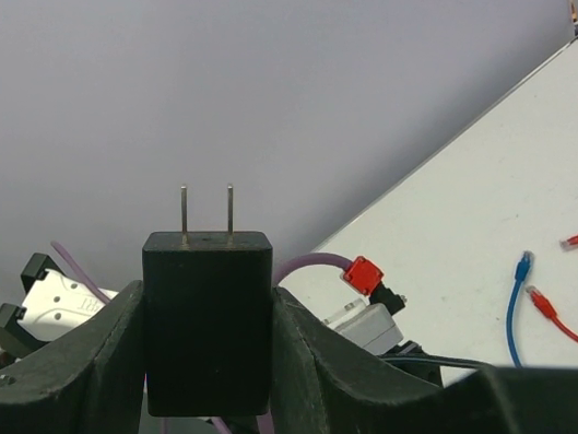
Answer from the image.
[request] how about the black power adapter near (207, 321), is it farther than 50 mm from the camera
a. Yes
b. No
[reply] a
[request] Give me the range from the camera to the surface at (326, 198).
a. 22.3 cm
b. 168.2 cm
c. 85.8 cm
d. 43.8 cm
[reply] c
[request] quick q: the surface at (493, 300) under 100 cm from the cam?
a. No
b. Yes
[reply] b
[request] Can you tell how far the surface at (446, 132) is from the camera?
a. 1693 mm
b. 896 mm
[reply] b
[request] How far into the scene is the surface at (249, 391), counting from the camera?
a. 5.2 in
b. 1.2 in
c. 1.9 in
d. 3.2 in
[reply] a
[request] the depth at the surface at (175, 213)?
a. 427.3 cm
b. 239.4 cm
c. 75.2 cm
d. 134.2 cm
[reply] c
